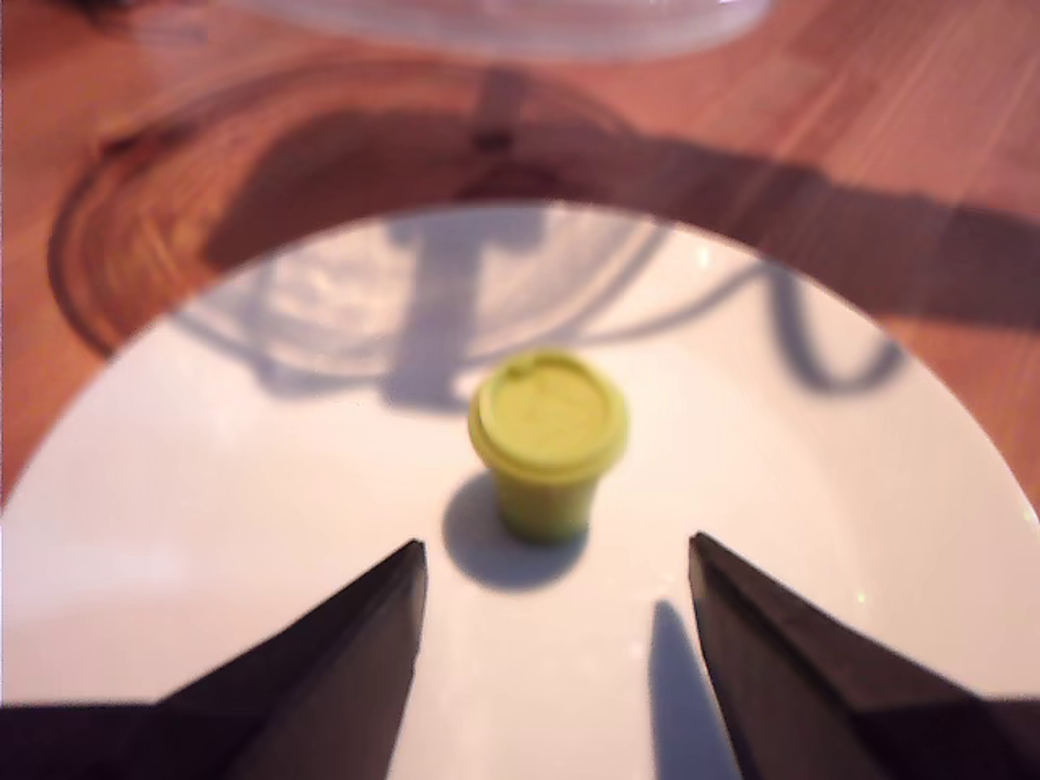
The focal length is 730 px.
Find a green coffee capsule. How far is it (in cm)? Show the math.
Position in the image: (550, 442)
Opposite edges: (470, 408), (605, 474)
Span in pixels = sqrt((605 - 470)^2 + (474 - 408)^2) = 150 px
Real span: about 2.8 cm
Distance = focal length * real span / span in pixels = 730 * 2.8 / 150 = 13.6 cm
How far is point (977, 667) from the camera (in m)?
0.136
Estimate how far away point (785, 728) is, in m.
0.092
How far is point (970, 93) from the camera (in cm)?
30.3
